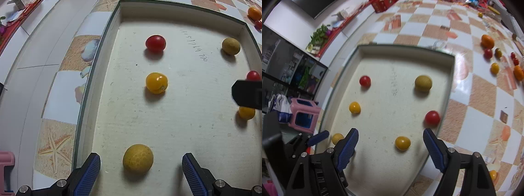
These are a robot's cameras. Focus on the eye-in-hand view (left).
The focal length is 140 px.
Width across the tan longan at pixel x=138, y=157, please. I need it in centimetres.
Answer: 2.5cm.
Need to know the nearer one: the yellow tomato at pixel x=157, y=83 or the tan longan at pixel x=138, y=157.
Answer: The tan longan.
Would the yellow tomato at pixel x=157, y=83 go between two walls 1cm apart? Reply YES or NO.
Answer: NO.
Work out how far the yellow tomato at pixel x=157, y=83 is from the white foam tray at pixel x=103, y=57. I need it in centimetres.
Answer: 6.7cm.
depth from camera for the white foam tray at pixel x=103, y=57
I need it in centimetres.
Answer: 14.2cm.
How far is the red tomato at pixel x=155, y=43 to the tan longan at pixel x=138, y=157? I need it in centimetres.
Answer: 12.3cm.
